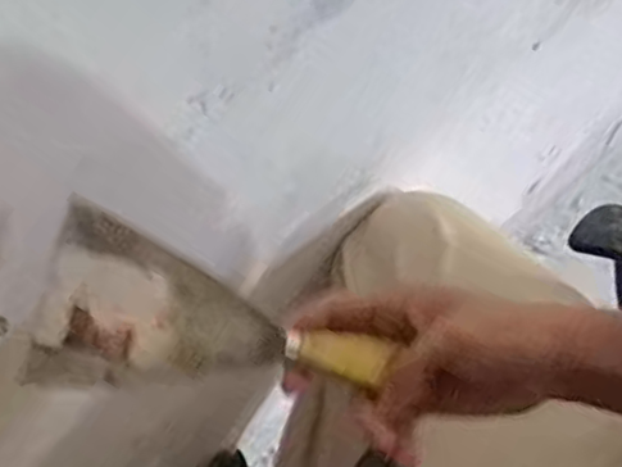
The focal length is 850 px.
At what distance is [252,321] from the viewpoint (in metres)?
0.447

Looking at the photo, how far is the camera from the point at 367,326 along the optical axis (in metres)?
0.467

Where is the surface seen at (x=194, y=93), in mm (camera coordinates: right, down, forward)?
(-67, -81, 492)

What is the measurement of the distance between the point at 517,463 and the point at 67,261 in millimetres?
338

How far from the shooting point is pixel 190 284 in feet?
1.447

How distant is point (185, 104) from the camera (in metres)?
0.492

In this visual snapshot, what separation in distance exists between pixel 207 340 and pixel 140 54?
153 millimetres

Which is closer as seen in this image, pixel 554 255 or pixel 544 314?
pixel 544 314

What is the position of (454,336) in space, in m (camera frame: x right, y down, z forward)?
(0.077, 0.055, 0.452)

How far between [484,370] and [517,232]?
0.859 meters

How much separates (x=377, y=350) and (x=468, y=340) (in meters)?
0.049

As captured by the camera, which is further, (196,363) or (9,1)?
(196,363)

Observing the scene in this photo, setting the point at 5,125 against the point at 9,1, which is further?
the point at 5,125

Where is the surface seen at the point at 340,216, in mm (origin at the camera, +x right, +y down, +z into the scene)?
(24, -14, 699)

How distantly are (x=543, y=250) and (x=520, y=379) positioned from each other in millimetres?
869

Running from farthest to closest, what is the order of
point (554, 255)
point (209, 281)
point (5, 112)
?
point (554, 255) → point (209, 281) → point (5, 112)

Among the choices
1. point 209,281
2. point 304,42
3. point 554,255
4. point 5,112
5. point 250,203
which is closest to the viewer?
point 5,112

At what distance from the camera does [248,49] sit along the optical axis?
1.634 feet

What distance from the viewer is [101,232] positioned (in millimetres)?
436

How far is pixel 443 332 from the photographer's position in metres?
0.452

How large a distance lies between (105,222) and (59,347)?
0.217 ft

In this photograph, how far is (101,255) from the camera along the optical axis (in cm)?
43.3

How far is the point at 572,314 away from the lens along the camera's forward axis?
0.453 meters
